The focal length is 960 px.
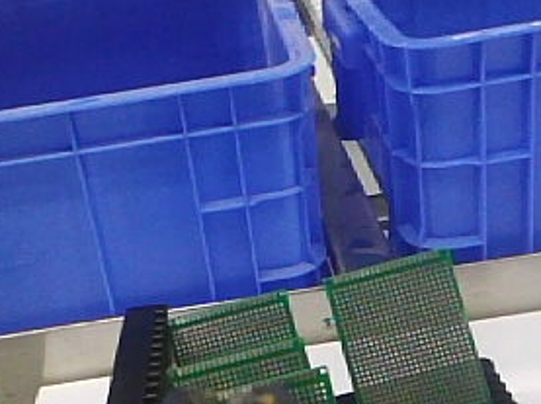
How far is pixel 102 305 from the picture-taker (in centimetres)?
59.6

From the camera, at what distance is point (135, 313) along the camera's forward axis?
453 mm

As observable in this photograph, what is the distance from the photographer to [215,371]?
396 millimetres

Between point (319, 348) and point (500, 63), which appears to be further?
point (319, 348)

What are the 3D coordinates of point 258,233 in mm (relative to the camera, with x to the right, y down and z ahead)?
(-7, 19, 585)

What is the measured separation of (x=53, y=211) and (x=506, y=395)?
27.7 centimetres

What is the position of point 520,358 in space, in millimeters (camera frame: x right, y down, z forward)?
(142, 89, 551)

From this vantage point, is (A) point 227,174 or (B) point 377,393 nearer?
(B) point 377,393

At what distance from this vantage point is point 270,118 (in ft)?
1.797

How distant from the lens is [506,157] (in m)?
0.576

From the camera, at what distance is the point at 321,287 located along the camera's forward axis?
59.3 cm

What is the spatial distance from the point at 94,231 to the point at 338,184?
8.85 inches

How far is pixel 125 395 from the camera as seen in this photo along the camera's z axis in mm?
378

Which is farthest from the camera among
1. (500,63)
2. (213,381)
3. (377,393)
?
(500,63)

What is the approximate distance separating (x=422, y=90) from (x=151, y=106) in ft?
0.507

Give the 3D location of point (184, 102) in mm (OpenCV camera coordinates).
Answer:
(-48, -56, 537)

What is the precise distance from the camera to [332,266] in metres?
0.625

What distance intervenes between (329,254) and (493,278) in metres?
0.106

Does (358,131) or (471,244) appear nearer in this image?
(471,244)

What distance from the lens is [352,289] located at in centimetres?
44.6

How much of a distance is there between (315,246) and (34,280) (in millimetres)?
177

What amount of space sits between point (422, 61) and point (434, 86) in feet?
0.056

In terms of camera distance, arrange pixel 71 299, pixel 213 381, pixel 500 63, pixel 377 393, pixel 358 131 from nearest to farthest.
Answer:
pixel 213 381 → pixel 377 393 → pixel 500 63 → pixel 71 299 → pixel 358 131
